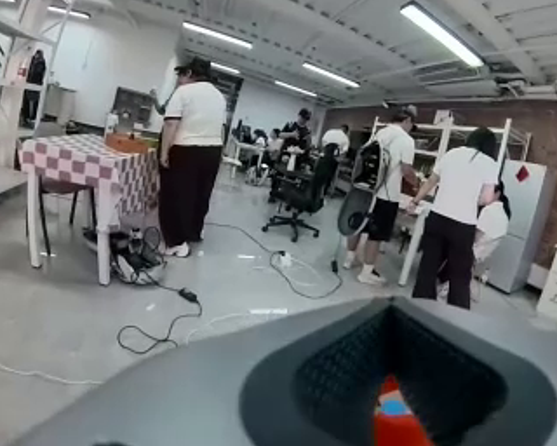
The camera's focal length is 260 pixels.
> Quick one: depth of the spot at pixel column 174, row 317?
Around 150.2 centimetres
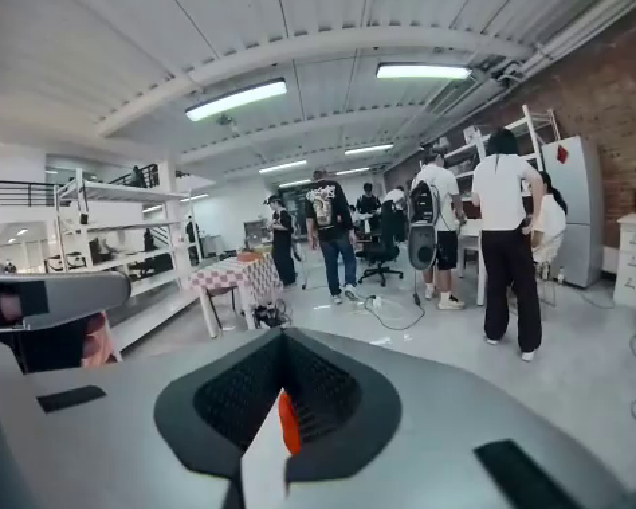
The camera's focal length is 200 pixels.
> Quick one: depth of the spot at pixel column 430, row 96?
Around 263.0 centimetres
